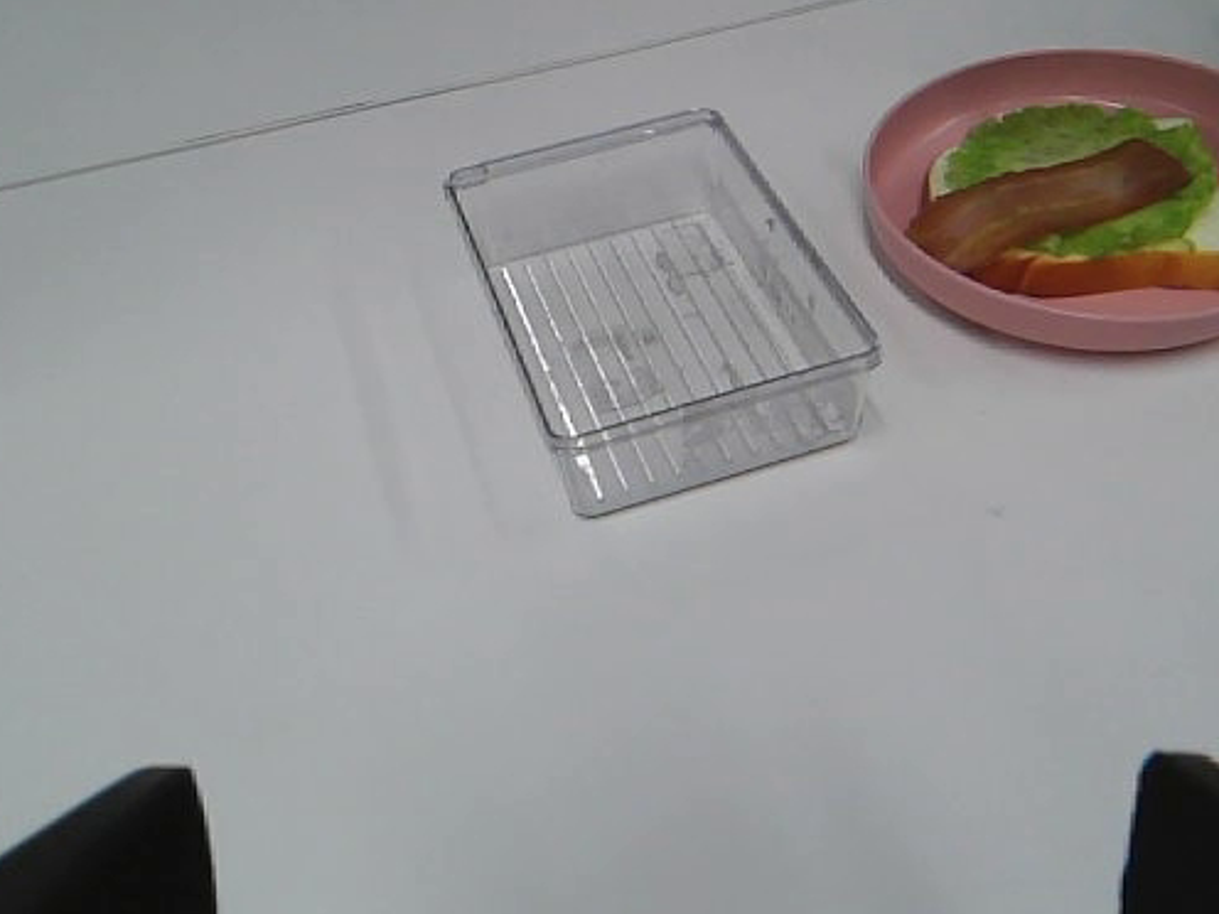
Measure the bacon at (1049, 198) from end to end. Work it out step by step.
Real size ≈ 12.2 cm
Opposite edges: (920, 247), (1169, 153)
Apparent size = √((1169 - 920)² + (247 - 153)²) = 266 px
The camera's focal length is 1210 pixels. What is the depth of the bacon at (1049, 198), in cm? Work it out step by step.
Depth = focal length · real size / apparent size = 1210 · 12.2 / 266 = 55.5 cm
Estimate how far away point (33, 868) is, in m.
0.095
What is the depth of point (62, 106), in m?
0.699
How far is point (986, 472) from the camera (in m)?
0.479
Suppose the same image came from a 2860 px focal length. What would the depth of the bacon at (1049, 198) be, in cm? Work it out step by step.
Depth = focal length · real size / apparent size = 2860 · 12.2 / 266 = 131.2 cm
